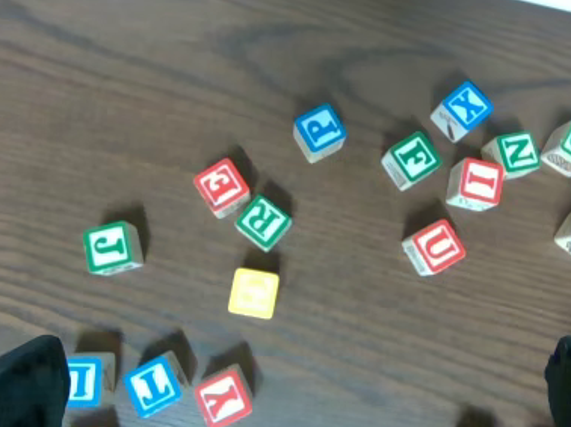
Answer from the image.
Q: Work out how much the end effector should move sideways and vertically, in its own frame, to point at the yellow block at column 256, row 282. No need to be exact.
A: left: 33mm; down: 131mm
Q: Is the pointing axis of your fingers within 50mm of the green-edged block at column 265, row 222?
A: nope
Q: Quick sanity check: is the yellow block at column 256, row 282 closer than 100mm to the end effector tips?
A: nope
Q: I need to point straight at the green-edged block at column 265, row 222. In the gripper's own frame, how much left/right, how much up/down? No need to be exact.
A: left: 27mm; down: 98mm
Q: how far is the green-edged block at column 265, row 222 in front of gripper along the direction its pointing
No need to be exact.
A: around 229mm
